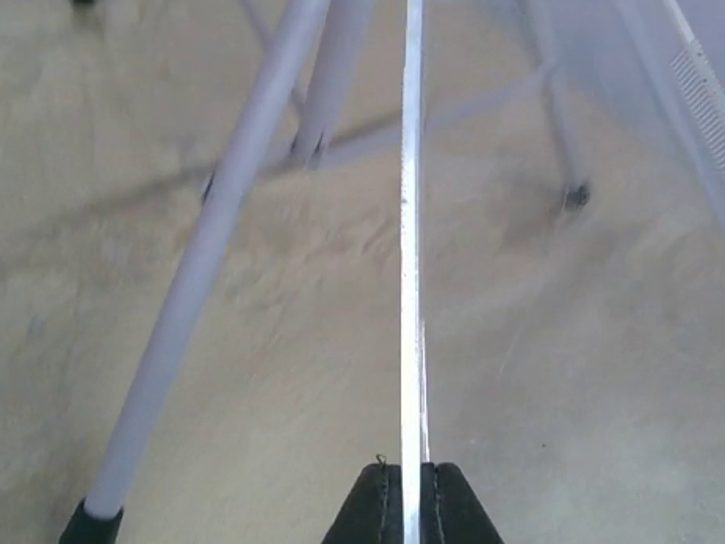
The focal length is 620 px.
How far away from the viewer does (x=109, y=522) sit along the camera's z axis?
0.239 m

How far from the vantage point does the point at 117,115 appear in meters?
0.401

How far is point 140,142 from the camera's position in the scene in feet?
1.288

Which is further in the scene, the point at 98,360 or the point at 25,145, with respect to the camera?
the point at 25,145

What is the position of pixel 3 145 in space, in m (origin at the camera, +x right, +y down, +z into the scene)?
(-0.204, -0.072, 0.362)

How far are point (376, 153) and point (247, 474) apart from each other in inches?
9.84

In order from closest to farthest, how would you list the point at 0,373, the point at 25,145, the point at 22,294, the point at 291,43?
1. the point at 291,43
2. the point at 0,373
3. the point at 22,294
4. the point at 25,145

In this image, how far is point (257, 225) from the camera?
0.378 m

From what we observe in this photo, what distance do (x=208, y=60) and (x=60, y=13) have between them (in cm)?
10.3

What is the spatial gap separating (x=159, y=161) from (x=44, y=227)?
0.080 m

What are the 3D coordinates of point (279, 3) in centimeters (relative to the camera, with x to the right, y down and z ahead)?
(-7.0, -22.7, 52.8)

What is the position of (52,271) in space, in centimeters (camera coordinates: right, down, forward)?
(-15.8, 0.0, 32.4)

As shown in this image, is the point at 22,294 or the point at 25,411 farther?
the point at 22,294

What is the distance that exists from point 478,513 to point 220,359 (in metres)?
0.262

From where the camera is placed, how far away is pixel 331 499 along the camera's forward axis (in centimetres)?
29.1

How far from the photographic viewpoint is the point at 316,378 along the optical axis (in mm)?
328

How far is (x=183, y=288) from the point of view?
0.224 metres

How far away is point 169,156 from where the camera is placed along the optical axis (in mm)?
393

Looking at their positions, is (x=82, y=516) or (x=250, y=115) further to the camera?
(x=82, y=516)

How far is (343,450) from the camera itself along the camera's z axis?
0.308 meters

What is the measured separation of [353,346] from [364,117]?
20.3cm

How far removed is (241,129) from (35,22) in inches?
11.94

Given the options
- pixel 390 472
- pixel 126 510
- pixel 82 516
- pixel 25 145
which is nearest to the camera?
pixel 390 472
